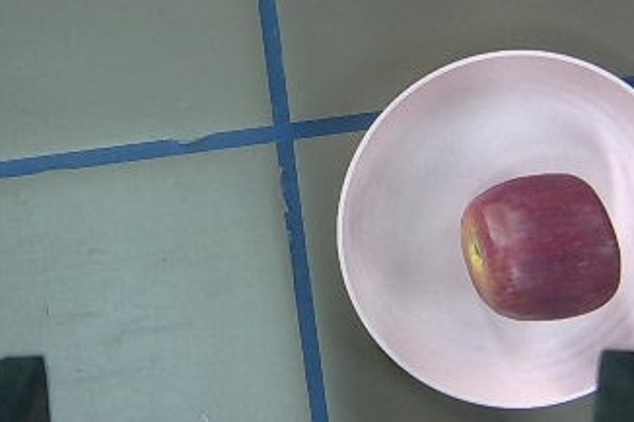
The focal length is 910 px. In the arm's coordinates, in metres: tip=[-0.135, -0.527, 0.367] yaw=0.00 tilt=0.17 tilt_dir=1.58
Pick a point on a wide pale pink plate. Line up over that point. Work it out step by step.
Wide pale pink plate: pixel (496, 119)
Where the gripper would land: (292, 199)
Gap right in the picture ~ 0.115 m
Gap up in the picture ~ 0.044 m
Picture right, in the arm's axes = (cos(yaw), sin(yaw)) = (cos(0.00), sin(0.00)) = (1.000, 0.000)
Picture up, in the arm's axes = (-sin(yaw), cos(yaw)) = (0.000, 1.000)
Move = gap right * picture right + gap up * picture up = 0.115 * (1.000, 0.000) + 0.044 * (0.000, 1.000) = (0.115, 0.044) m
Target = tip + move = (-0.135, -0.527) + (0.115, 0.044) = (-0.020, -0.483) m
Distance to move = sqrt(0.115**2 + 0.044**2) = 0.123 m
Lined up before moving (within 0.02 m)? 0.123 >= 0.02, so no
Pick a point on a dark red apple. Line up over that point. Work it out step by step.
Dark red apple: pixel (539, 246)
Where the gripper would land: (292, 199)
Gap right in the picture ~ 0.120 m
Gap up in the picture ~ -0.018 m
Picture right, in the arm's axes = (cos(yaw), sin(yaw)) = (cos(0.00), sin(0.00)) = (1.000, 0.000)
Picture up, in the arm's axes = (-sin(yaw), cos(yaw)) = (0.000, 1.000)
Move = gap right * picture right + gap up * picture up = 0.120 * (1.000, 0.000) + (-0.018) * (0.000, 1.000) = (0.120, -0.018) m
Target = tip + move = (-0.135, -0.527) + (0.120, -0.018) = (-0.015, -0.545) m
Distance to move = sqrt(0.120**2 + (-0.018)**2) = 0.121 m
Lined up before moving (within 0.02 m)? 0.121 >= 0.02, so no
